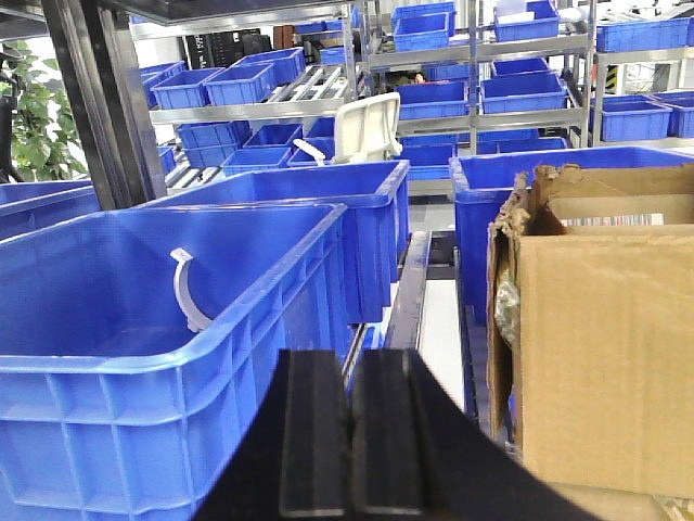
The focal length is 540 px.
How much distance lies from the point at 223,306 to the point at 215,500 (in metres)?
0.62

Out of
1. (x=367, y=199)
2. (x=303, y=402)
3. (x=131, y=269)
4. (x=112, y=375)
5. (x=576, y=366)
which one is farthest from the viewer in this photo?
(x=131, y=269)

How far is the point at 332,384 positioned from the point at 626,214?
1.764 feet

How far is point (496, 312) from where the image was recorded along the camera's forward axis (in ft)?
1.07

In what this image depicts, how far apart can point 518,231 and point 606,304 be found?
6.1cm

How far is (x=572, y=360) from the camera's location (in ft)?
1.02

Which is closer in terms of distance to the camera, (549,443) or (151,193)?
(549,443)

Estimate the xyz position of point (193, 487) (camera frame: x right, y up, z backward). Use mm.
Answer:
(-75, -118, -264)

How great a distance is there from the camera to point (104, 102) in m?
0.90

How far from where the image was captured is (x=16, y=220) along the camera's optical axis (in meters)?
0.83

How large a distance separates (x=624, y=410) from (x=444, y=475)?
283 mm

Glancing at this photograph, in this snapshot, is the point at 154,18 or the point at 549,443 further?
the point at 154,18

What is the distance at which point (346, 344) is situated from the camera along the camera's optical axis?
2.084ft

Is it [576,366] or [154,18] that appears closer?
[576,366]

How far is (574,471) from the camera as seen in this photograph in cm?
32.7

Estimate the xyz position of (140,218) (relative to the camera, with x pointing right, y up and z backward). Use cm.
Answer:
(-25.6, 3.3, -66.4)

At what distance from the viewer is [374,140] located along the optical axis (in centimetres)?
226.3

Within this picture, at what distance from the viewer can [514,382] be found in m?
0.34

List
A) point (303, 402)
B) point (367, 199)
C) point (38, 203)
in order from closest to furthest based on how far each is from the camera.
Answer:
point (303, 402), point (367, 199), point (38, 203)

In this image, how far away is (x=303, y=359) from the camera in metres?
0.11

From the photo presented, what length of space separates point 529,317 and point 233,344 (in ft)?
0.56

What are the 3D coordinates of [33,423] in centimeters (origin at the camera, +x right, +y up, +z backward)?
(-14.8, -8.3, -25.4)

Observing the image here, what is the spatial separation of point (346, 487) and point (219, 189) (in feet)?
3.00
